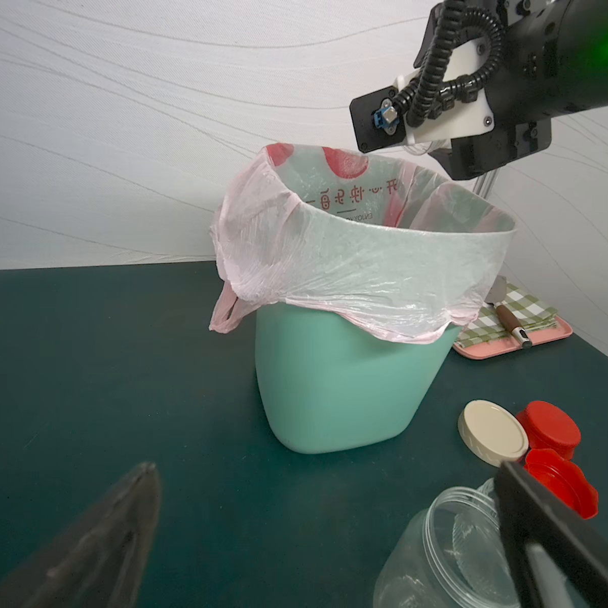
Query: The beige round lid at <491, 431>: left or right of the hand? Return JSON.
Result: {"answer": "right"}
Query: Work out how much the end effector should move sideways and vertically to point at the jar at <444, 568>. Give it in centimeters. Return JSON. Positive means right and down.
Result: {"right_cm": 7.0, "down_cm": 13.7}
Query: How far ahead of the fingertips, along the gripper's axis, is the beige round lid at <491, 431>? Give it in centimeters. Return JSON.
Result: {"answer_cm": 23.9}
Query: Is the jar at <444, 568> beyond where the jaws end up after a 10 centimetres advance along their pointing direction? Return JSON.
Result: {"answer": false}
